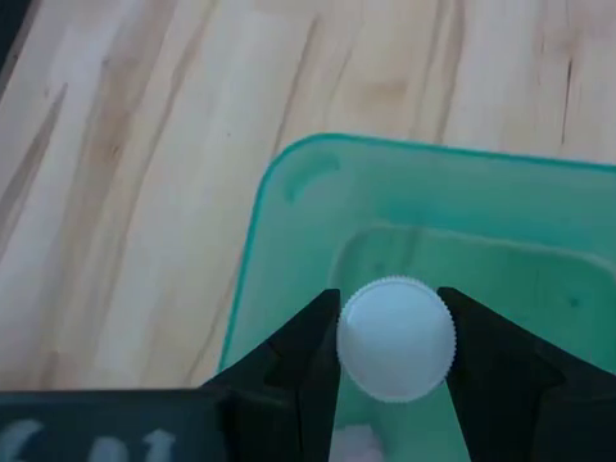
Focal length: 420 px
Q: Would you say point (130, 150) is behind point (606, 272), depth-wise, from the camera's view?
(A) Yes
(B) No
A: (A)
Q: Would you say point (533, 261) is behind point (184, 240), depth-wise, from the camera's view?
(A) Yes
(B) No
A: (B)
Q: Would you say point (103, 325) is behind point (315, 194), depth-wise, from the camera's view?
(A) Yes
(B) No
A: (A)
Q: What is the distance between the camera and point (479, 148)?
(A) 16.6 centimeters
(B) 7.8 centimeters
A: (A)
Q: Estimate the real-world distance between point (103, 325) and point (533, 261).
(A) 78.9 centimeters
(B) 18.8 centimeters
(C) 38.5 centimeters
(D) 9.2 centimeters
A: (B)
